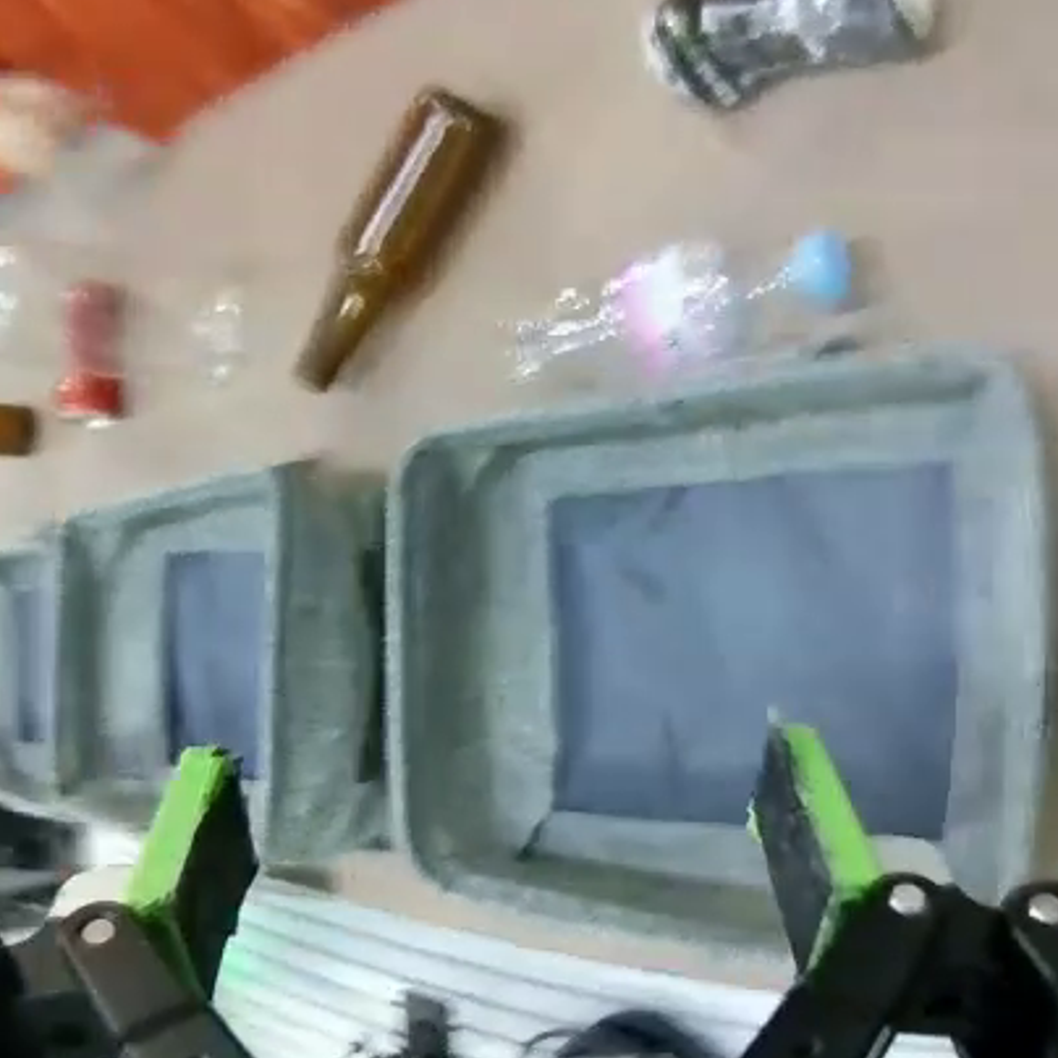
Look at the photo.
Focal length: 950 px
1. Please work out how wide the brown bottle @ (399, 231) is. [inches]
2.2 inches.
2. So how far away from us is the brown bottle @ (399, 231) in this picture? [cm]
52.5 centimeters.
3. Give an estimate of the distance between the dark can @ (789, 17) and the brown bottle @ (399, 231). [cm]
24.8 centimeters.
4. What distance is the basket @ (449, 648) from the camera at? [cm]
47.4 centimeters.
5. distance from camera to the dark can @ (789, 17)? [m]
0.372 meters.
